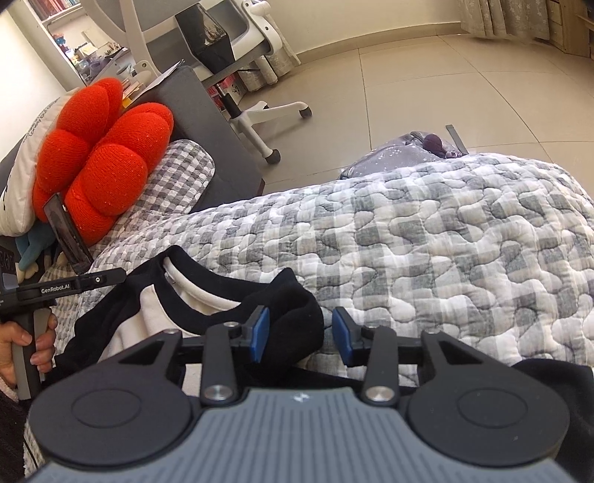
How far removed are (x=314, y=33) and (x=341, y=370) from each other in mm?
2075

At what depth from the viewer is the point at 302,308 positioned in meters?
0.14

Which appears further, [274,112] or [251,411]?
[274,112]

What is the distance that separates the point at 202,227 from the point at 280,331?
0.20 meters

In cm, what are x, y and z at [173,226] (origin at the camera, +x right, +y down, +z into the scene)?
(-16.4, -2.7, 33.5)

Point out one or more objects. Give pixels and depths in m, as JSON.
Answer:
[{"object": "grey-and-white checked quilt", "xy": [427, 238], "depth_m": 0.172}, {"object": "white office chair", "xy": [263, 29], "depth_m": 0.741}, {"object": "black-and-cream raglan sweatshirt", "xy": [149, 308], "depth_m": 0.226}, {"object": "tiled floor", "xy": [446, 82], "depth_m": 0.954}]

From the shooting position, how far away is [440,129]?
0.80 meters

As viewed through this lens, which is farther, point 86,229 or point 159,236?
point 86,229

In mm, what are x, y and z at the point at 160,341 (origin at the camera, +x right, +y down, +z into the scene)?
(-46, 32, 80)

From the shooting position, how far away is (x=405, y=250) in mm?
176

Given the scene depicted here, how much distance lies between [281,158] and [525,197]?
38.84 inches

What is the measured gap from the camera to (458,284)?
0.15 m

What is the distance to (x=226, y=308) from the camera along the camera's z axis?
20.1cm

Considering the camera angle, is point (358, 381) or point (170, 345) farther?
point (358, 381)

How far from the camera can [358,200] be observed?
0.21 m

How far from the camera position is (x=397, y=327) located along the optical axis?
0.15m

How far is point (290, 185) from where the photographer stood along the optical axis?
0.93 meters

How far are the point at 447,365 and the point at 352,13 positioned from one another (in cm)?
207.9
